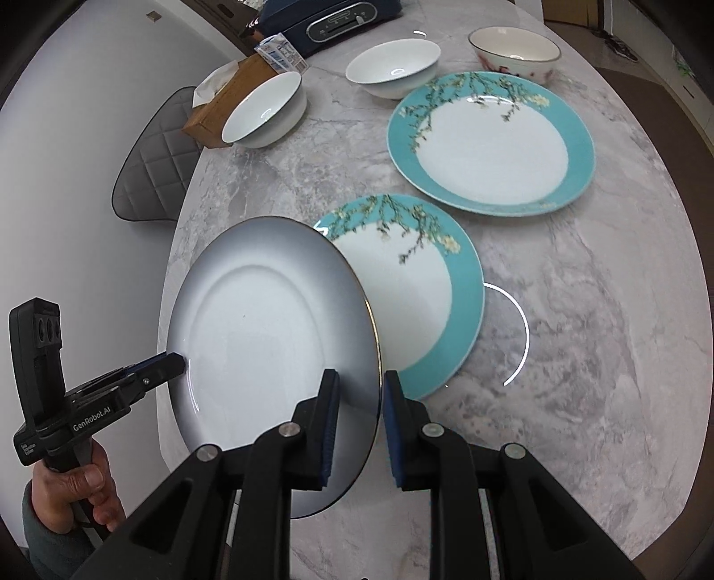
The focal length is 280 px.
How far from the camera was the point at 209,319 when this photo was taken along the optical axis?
7.08 inches

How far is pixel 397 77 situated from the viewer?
0.213 meters

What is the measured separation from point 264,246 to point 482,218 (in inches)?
6.91

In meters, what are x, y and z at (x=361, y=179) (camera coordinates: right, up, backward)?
(0.002, 0.135, -0.263)

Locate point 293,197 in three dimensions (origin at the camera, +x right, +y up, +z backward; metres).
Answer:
(-0.077, 0.130, -0.296)

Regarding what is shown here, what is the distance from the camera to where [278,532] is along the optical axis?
41 millimetres

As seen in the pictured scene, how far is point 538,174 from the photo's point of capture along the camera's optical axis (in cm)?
19.2

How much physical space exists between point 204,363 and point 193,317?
1.49 inches

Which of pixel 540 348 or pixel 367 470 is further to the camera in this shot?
pixel 367 470

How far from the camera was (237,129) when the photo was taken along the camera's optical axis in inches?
13.24

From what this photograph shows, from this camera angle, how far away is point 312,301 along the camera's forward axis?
0.139 meters

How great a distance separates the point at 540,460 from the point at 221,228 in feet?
1.483

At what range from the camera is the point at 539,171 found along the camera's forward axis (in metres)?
0.191

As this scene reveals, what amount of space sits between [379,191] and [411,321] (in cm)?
13.2

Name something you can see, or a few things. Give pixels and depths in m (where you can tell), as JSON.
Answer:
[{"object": "grey quilted chair", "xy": [151, 178], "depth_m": 0.575}, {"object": "floral bowl", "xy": [512, 48]}, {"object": "wooden tissue box", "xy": [222, 103], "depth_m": 0.350}, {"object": "larger teal floral plate", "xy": [491, 142], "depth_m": 0.214}, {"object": "small teal floral plate", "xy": [428, 294], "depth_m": 0.217}, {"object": "milk carton", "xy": [280, 53]}]

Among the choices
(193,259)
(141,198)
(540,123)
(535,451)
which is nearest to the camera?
(535,451)

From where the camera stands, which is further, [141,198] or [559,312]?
[141,198]

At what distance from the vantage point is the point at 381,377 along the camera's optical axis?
4.75 inches
